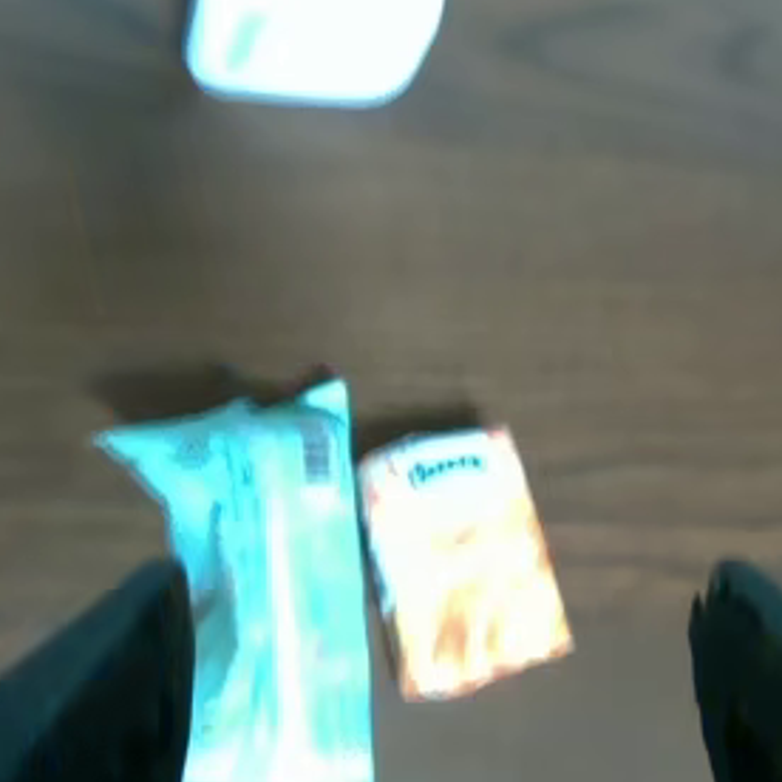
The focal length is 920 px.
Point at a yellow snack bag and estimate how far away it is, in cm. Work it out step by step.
Location: (466, 579)
Endpoints: (428, 437), (491, 681)
Span in the image = sqrt((491 - 428)^2 + (681 - 437)^2) = 252 px
Actual span ≈ 7.7 cm
Distance from the camera = focal length * actual span / span in the image = 920 * 7.7 / 252 = 28.1 cm
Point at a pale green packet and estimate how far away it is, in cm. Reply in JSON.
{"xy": [245, 466], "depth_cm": 28.0}
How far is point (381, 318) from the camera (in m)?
0.341
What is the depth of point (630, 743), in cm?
32.1
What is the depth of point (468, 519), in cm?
29.5
